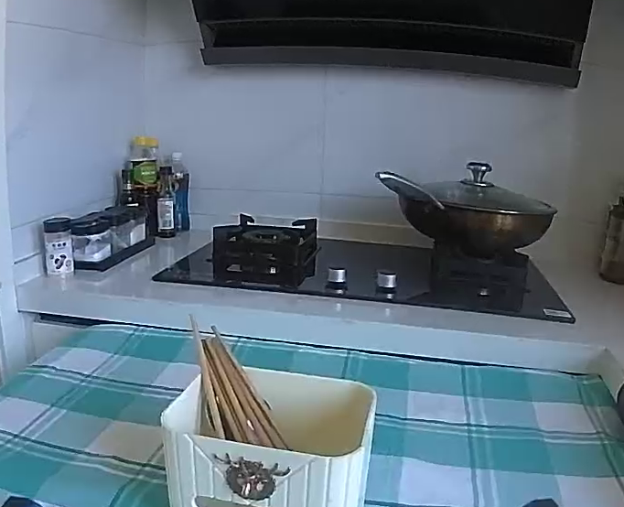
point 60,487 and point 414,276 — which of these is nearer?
point 60,487

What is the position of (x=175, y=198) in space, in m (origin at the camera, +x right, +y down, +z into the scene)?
(-0.337, -0.142, 1.369)

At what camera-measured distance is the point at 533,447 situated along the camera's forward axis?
0.603m

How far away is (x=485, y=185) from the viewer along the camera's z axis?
3.499ft

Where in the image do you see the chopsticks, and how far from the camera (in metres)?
[233, 391], 0.494 metres

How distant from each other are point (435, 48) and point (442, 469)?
0.942m

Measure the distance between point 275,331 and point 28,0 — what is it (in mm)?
777

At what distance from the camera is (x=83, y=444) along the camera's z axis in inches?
22.48

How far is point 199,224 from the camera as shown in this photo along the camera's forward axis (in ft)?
4.858

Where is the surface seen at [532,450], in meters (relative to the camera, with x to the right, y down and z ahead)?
(0.264, 0.224, 0.598)

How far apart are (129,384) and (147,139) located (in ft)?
2.612

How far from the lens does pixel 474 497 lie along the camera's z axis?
0.516 m

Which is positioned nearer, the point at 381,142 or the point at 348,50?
the point at 348,50

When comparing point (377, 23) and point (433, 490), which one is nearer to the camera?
point (433, 490)

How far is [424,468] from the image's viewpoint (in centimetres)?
56.7

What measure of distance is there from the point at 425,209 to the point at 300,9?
54.5cm

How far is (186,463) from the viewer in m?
0.404

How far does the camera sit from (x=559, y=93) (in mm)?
1243
